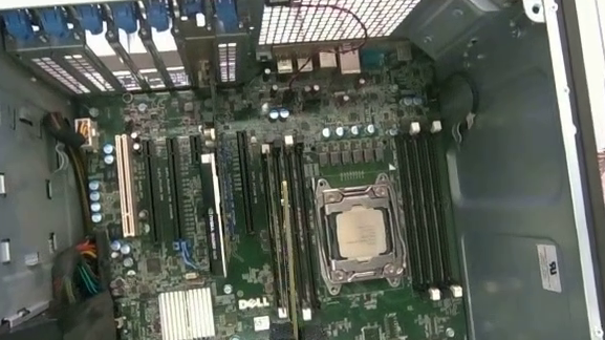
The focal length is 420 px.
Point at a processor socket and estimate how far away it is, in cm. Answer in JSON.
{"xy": [362, 246], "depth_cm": 36.7}
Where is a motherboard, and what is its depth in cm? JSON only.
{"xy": [262, 202], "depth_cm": 36.9}
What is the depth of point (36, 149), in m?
0.284
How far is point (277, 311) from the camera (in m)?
0.364
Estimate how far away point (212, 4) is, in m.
0.256
